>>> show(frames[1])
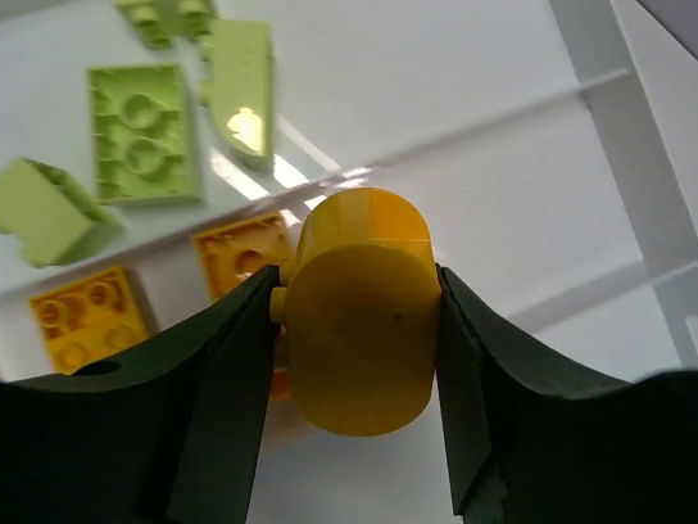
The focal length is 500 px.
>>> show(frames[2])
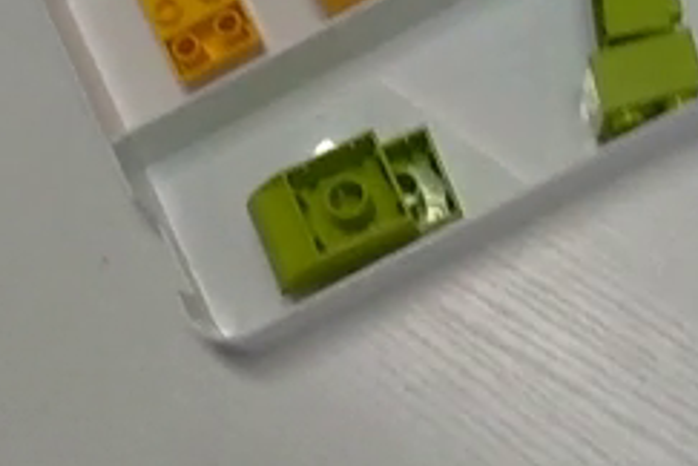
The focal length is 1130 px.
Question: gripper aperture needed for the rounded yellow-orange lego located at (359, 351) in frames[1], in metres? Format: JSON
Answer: {"estimate_m": 0.041}

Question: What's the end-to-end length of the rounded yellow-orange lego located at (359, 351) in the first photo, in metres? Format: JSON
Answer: {"estimate_m": 0.065}

